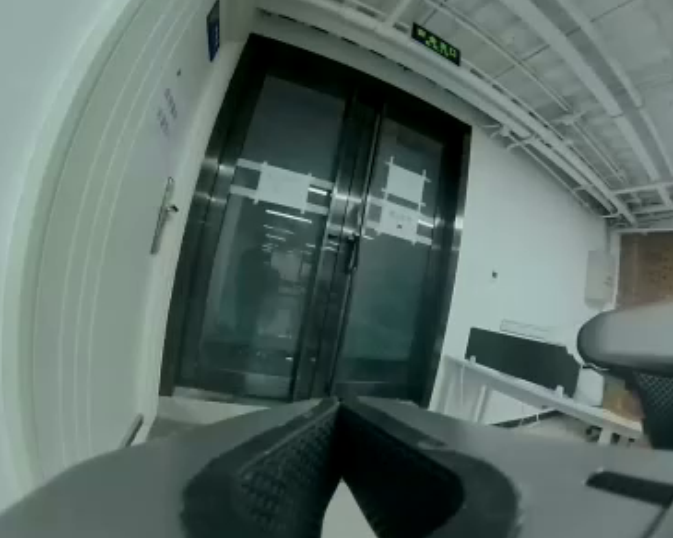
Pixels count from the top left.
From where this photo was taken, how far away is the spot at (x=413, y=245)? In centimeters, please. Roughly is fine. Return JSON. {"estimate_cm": 201}
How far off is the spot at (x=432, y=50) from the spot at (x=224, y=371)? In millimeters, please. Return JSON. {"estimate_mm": 2141}
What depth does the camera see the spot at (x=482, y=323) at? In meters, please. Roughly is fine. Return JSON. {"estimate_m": 2.10}
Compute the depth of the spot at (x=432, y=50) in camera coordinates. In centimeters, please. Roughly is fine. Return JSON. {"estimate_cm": 115}
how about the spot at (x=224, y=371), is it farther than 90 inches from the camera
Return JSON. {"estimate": false}
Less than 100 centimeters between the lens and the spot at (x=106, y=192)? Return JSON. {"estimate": true}
